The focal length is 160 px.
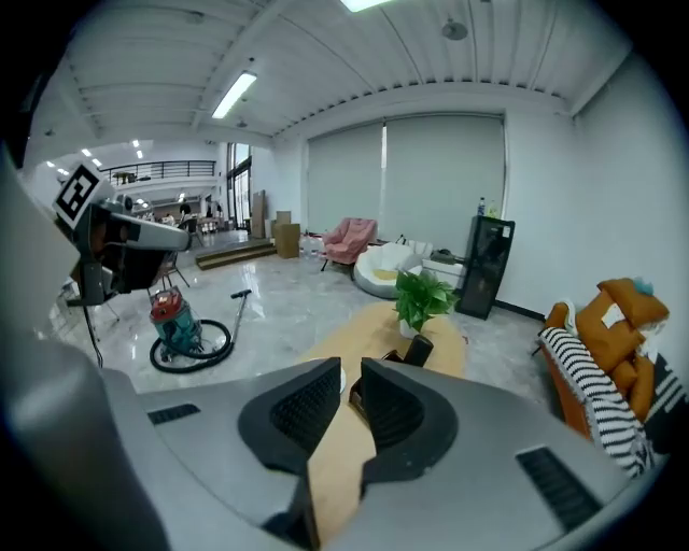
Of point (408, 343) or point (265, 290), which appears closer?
point (408, 343)

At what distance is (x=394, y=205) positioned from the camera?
234.7cm

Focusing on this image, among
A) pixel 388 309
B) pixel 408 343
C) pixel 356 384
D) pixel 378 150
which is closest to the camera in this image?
pixel 356 384

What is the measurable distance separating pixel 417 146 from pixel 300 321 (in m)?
2.734

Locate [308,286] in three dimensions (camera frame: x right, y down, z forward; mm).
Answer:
(-495, 139, 2076)

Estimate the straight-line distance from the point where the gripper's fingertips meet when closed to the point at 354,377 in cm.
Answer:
42.9

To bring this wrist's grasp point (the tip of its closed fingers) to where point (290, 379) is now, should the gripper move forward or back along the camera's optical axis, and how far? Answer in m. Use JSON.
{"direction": "back", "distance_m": 0.031}

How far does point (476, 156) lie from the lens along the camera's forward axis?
148.2cm

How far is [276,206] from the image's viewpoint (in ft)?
11.989

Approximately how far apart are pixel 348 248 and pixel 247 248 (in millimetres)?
2427

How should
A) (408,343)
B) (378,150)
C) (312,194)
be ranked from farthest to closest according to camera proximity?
(312,194) > (378,150) > (408,343)

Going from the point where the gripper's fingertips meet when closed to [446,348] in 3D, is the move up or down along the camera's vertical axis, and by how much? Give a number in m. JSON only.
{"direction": "down", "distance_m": 0.234}

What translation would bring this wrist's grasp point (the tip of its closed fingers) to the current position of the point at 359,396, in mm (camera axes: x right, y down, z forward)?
(38, 241, 236)

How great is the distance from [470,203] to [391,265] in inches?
53.79

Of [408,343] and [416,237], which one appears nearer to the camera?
[408,343]

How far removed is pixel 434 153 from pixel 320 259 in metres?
2.646

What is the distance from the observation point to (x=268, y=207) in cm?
385.2

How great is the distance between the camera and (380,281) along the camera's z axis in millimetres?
1863

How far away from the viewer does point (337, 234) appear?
2617 mm

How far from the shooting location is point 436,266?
2.066 meters

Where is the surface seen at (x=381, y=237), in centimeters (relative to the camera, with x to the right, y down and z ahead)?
(58.5, -64.8, 262.9)

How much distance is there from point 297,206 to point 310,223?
0.467m

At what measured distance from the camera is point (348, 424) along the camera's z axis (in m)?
0.315

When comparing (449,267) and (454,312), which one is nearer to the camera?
(454,312)

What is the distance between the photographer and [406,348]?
56.9 centimetres

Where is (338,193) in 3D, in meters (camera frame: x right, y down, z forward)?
(-0.148, -1.555, 2.841)

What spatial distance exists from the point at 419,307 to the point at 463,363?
305 millimetres
